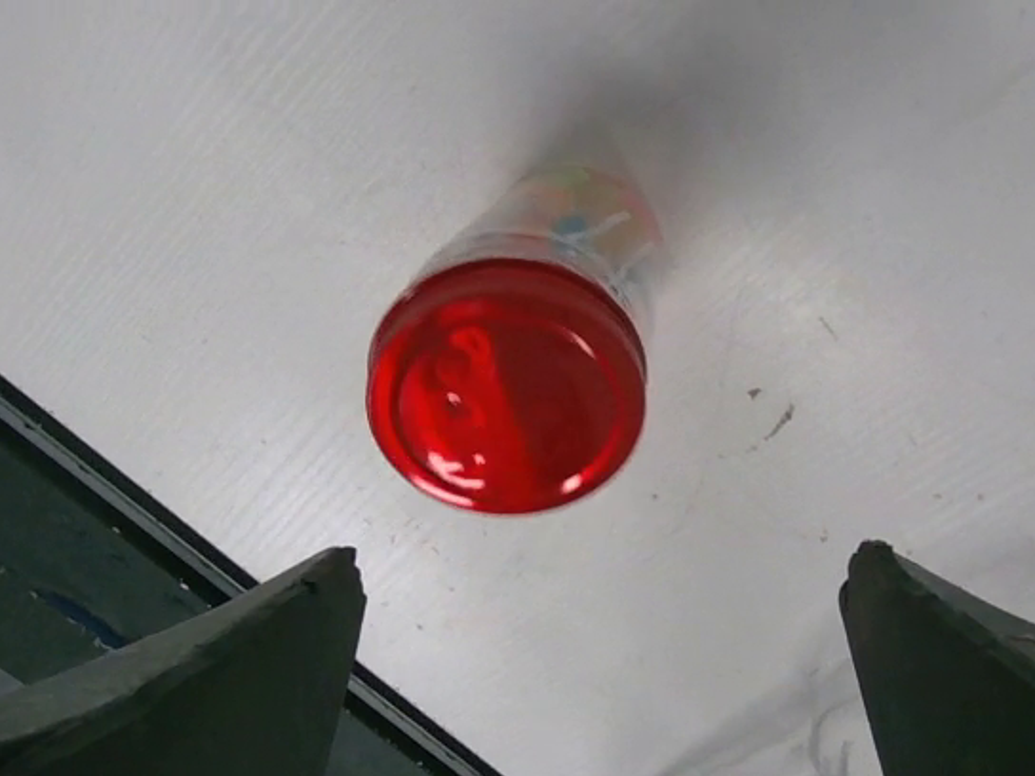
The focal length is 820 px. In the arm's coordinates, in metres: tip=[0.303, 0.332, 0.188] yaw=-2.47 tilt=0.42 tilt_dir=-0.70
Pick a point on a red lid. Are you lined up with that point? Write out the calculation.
Red lid: at (505, 360)
Spot straight below the gripper: (623, 448)
Offset right in the image ≈ -0.024 m
Offset up in the image ≈ 0.024 m
Image right, in the arm's axes = (cos(yaw), sin(yaw)) = (cos(-2.47), sin(-2.47)) = (-0.783, -0.622)
Image up, in the arm's axes = (-sin(yaw), cos(yaw)) = (0.622, -0.783)
Move = offset right × image right + offset up × image up = -0.024 × (-0.783, -0.622) + 0.024 × (0.622, -0.783) = (0.034, -0.004) m
Target = tip + move = (0.303, 0.332) + (0.034, -0.004) = (0.337, 0.328) m
Distance to move = √(0.034² + (-0.004)²) = 0.034 m
Lined up (within 0.02 m)? 0.034 ≥ 0.02, so no
